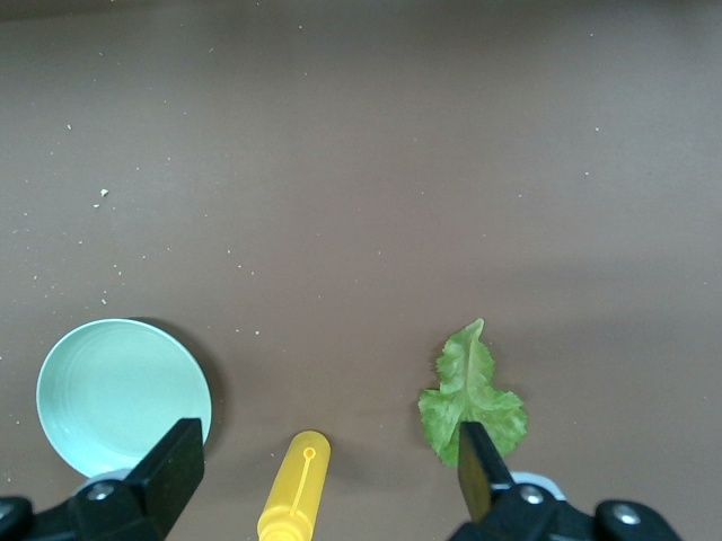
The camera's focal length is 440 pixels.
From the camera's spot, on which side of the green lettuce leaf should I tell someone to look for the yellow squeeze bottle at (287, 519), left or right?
left

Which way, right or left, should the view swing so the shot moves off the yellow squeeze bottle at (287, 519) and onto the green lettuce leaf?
right

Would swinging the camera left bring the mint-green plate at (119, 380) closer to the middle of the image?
yes

